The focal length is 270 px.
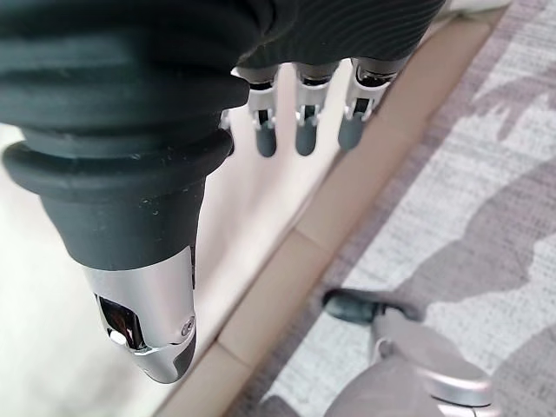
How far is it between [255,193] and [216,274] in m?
0.111

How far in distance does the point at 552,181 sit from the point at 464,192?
17.6cm

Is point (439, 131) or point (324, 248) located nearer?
point (324, 248)

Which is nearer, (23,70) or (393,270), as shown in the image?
(23,70)

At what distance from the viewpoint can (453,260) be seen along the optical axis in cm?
58.8

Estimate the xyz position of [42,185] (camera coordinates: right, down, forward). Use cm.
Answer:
(-3.7, -0.6, 4.5)

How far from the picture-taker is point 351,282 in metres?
0.623

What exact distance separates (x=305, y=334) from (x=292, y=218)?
363mm

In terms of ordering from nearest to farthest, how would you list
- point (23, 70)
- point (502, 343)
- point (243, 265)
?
point (23, 70) < point (243, 265) < point (502, 343)

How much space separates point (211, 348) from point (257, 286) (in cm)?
11.1

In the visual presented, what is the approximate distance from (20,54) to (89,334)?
309 millimetres

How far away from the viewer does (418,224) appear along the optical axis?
0.617m

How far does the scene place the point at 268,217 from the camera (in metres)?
0.350

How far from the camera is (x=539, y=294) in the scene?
1.783 feet

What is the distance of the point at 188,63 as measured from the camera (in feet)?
0.156

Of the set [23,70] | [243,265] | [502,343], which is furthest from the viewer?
[502,343]

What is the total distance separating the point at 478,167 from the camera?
61.6 cm

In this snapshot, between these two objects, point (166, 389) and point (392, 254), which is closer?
point (166, 389)

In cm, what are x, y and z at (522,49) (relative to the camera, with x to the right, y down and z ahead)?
(61.7, -41.3, 64.3)

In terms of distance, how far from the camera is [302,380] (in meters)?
0.605

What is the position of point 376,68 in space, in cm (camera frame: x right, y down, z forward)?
(4.4, -6.0, 10.8)

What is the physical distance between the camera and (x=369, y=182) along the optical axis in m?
0.407

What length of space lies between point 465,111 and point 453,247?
32.4 centimetres
